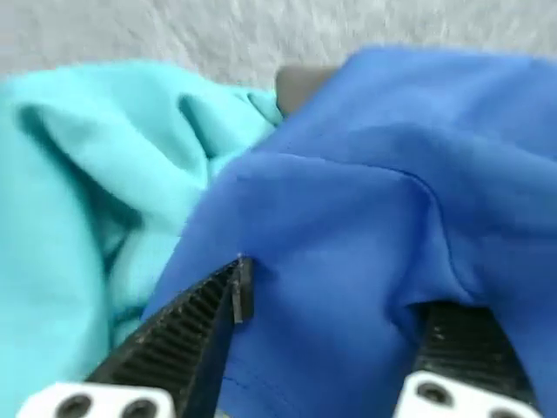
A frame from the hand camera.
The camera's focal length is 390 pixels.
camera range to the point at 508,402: 7.0 cm
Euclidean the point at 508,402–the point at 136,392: 6.7 cm
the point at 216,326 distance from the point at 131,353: 2.1 cm
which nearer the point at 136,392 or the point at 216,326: the point at 136,392
